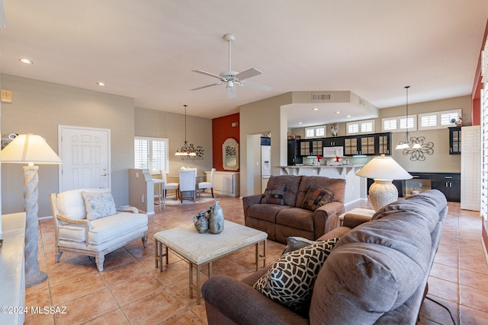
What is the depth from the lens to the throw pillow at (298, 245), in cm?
140.4
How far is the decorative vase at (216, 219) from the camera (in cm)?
238.3
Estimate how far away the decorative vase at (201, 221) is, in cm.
239.8
